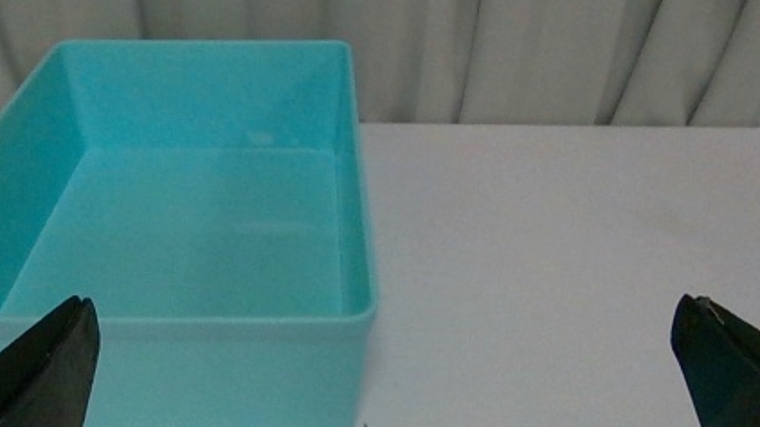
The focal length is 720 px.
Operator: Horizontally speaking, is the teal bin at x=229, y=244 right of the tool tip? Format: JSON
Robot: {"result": false}
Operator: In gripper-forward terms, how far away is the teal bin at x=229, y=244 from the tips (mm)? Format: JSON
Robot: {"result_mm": 344}
